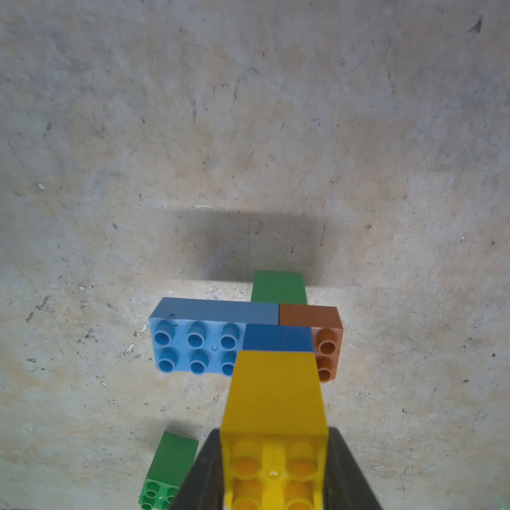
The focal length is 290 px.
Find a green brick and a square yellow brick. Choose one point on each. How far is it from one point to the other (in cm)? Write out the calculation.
Green brick: at (277, 285), depth ≈ 17.7 cm
Square yellow brick: at (274, 422), depth ≈ 8.7 cm
Offset across the image ≈ 3.4 cm
Depth offset = 17.7 − 8.7 = 9.0 cm
Distance = √(offset across the image² + depth offset²) = √(3.4² + 9.0²) = 9.6 cm
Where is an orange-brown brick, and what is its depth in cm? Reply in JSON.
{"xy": [317, 317], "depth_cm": 14.6}
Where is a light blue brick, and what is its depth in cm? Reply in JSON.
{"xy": [198, 328], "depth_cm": 14.0}
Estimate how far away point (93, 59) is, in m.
0.150
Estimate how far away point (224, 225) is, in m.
0.182
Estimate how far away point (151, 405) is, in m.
0.239
